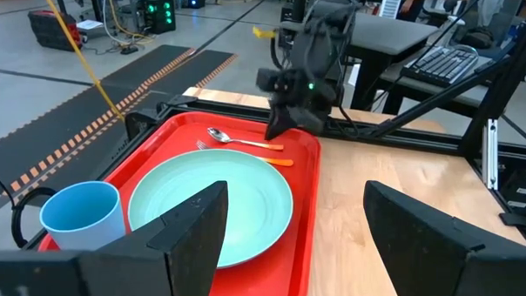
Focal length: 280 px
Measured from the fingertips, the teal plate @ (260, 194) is 39 centimetres away.
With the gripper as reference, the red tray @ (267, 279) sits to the left.
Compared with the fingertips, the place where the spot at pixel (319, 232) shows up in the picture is lower.
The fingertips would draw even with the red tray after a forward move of 19 centimetres.
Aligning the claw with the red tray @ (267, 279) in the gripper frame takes 2 centimetres to the left and 23 centimetres down.
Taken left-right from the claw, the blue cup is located 25 centimetres to the left.
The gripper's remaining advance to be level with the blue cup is 20 centimetres.
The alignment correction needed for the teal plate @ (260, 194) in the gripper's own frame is 3 centimetres to the left and 19 centimetres down.
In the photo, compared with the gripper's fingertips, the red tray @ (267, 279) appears lower.
